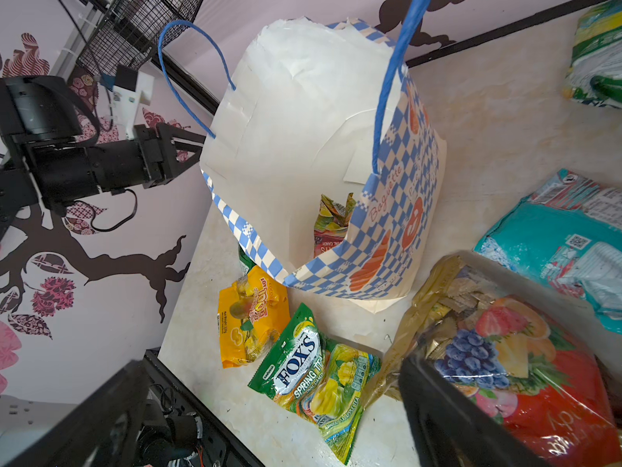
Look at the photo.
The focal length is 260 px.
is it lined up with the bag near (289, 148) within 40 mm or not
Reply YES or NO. YES
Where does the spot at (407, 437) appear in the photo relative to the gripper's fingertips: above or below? The spot at (407, 437) appears below the gripper's fingertips in the photo.
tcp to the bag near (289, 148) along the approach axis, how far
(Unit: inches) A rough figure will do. Approximately 16 in.
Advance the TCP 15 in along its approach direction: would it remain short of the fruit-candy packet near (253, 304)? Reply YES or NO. NO
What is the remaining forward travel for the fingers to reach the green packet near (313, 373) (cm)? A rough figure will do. Around 19 cm to go.
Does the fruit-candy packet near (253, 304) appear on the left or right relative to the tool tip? The answer is left.
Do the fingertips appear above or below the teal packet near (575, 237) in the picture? The fingertips appear below the teal packet near (575, 237) in the picture.
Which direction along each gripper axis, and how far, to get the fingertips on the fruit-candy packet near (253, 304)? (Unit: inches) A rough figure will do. Shift 2 in to the left, 10 in down and 12 in forward.
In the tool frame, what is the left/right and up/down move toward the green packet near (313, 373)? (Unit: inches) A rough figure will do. The sideways and vertical offset from the gripper's axis to the green packet near (313, 373) is 2 in to the right and 11 in down.
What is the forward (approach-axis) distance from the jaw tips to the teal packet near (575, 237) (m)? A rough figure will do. About 0.16 m, forward only.
